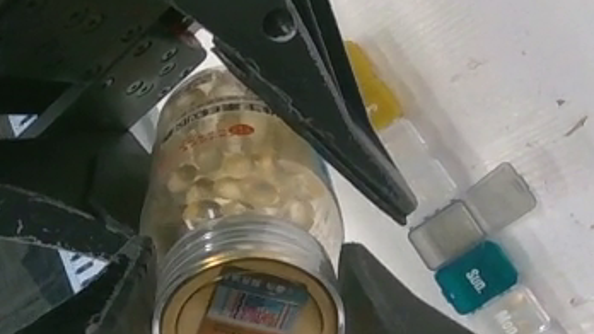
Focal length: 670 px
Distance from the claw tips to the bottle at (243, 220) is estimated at 1.3 cm.
